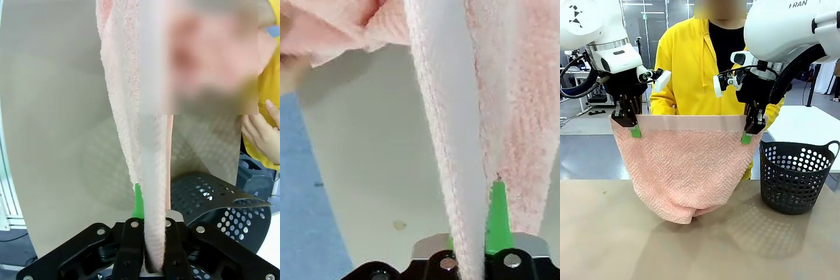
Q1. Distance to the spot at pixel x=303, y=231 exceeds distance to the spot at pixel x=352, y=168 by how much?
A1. Approx. 131.1 centimetres

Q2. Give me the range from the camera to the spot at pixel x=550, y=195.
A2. Approx. 52.3 centimetres

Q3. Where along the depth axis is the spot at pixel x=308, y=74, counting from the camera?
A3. Approx. 56.0 centimetres

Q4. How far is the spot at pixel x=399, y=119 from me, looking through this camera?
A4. Approx. 54.3 centimetres

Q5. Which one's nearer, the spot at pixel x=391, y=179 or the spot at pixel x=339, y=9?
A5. The spot at pixel x=339, y=9

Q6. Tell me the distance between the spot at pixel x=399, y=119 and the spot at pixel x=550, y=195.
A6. Approx. 21.3 centimetres

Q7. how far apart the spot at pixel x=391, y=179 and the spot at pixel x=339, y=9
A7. Approx. 25.9 centimetres

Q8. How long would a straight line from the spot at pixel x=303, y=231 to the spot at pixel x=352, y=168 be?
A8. Approx. 143.3 centimetres

